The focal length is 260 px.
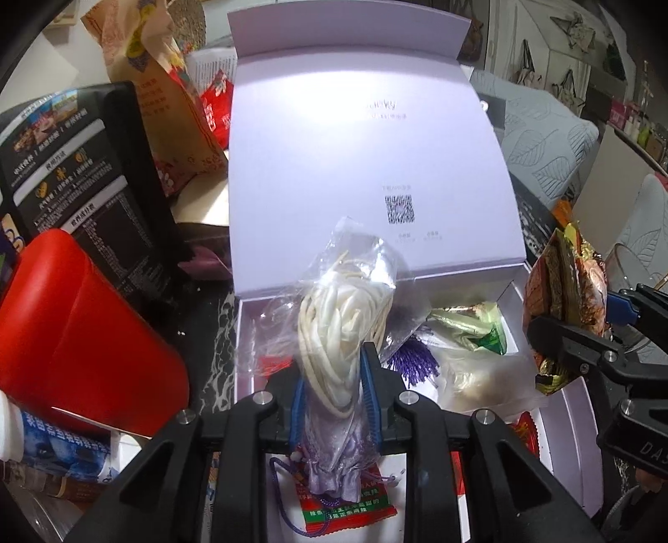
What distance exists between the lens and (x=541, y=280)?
8.5 cm

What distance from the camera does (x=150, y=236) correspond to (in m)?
0.165

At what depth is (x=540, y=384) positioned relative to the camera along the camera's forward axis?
0.083 meters

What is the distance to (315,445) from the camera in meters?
0.104

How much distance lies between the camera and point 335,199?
0.514 feet

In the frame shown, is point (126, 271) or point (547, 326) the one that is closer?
point (547, 326)

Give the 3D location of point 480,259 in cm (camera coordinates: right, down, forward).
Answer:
(10.7, -1.7, 16.2)

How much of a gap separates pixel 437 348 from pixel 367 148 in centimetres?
15.6

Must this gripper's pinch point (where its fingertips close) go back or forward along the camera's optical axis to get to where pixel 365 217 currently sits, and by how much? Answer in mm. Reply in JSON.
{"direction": "forward", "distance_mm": 27}

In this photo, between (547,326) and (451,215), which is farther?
(451,215)

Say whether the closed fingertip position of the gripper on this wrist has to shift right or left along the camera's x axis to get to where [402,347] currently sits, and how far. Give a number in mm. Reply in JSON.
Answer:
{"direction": "right", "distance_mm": 52}

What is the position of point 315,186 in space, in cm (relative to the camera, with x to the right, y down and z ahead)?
(-1.1, -6.1, 15.6)

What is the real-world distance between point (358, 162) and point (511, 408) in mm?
207

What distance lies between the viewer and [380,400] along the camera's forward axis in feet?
0.256

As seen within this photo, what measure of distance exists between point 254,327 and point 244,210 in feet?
0.253

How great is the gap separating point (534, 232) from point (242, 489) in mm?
408

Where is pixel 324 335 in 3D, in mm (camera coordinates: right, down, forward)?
(-3, 22, 107)

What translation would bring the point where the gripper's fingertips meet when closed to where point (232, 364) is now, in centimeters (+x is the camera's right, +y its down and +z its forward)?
(-8.0, 3.1, 5.7)

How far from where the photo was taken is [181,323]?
0.209m

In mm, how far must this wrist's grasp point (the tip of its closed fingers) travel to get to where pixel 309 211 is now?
84

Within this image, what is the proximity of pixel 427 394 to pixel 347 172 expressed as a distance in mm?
163

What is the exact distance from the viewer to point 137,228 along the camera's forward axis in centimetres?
15.2

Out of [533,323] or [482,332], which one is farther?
[482,332]

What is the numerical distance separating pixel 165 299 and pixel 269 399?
0.187 metres

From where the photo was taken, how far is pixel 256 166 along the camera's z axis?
0.507 feet
